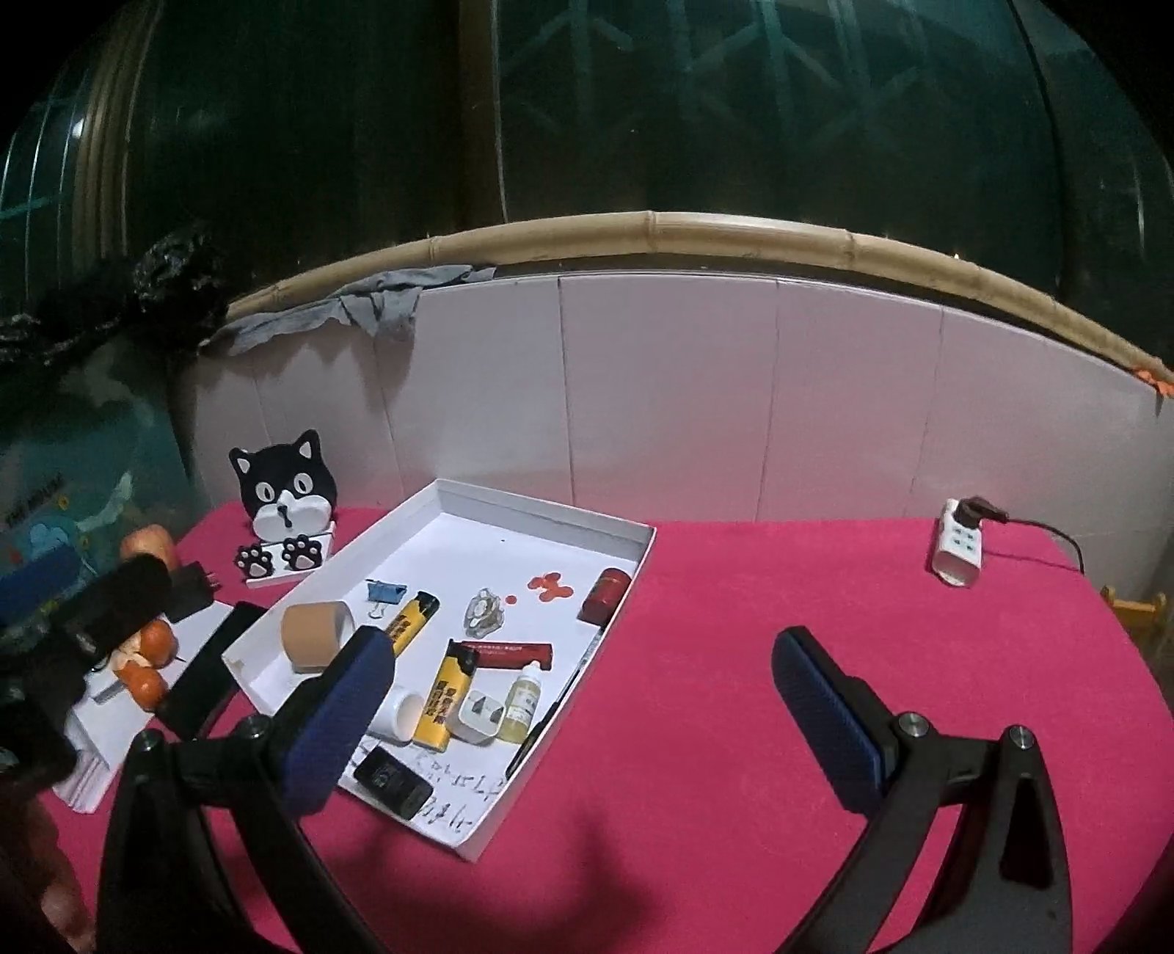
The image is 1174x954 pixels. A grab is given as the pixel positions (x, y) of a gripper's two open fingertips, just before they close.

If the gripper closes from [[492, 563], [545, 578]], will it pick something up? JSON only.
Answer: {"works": false, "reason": "misses"}

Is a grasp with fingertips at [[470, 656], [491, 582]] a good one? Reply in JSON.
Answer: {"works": false, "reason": "blocked"}

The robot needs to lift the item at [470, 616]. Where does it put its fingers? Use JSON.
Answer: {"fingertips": [[468, 596], [505, 636]]}

